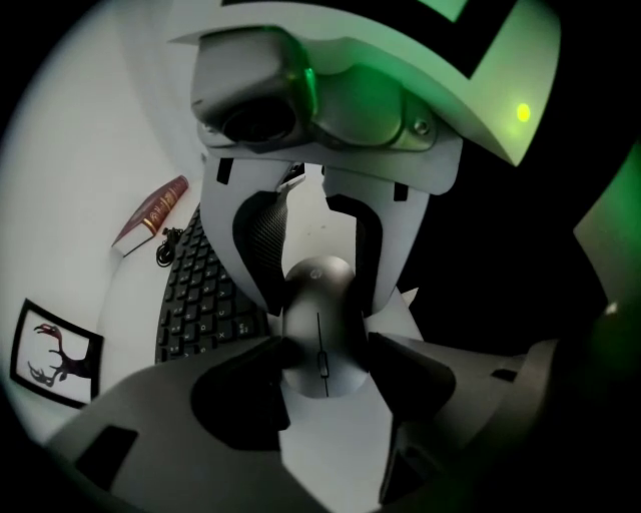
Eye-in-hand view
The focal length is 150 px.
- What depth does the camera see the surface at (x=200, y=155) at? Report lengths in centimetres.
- It's about 68.9 centimetres away.
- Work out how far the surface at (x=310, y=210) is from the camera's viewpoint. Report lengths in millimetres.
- I'd say 220 millimetres.
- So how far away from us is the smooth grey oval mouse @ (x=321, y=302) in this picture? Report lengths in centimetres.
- Around 8.2 centimetres.
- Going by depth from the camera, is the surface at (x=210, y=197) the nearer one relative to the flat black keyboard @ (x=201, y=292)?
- Yes.
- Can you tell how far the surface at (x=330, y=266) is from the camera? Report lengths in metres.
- Estimated at 0.096 metres.
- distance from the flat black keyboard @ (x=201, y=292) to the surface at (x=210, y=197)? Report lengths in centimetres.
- About 10.4 centimetres apart.
